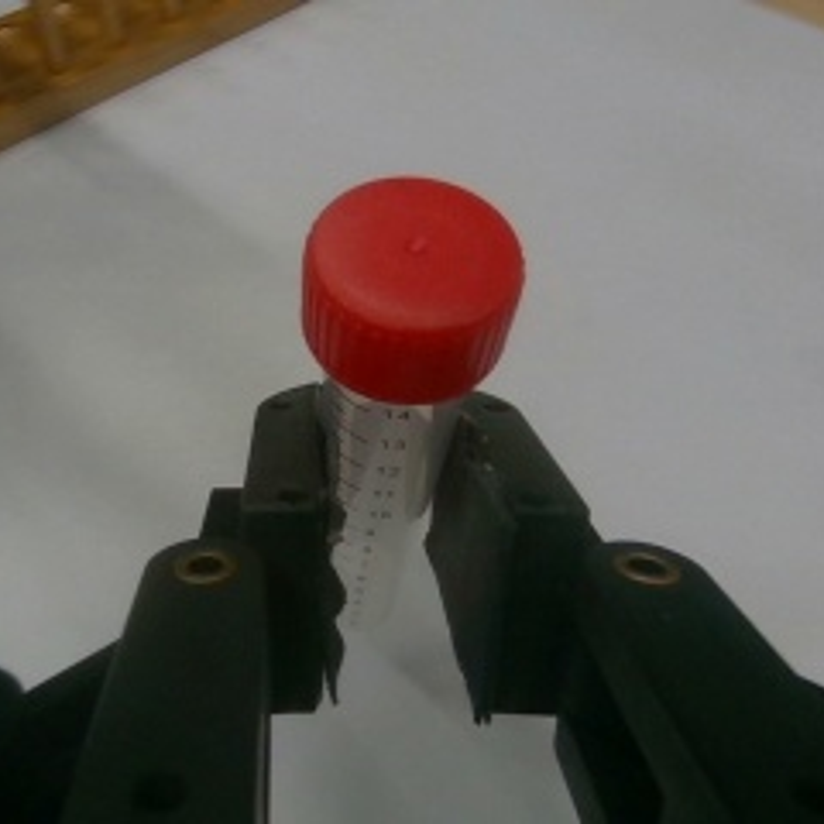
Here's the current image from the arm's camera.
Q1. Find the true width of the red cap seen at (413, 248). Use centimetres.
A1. Somewhere near 1.9 centimetres.

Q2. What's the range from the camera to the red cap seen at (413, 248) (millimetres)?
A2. That's 68 millimetres.

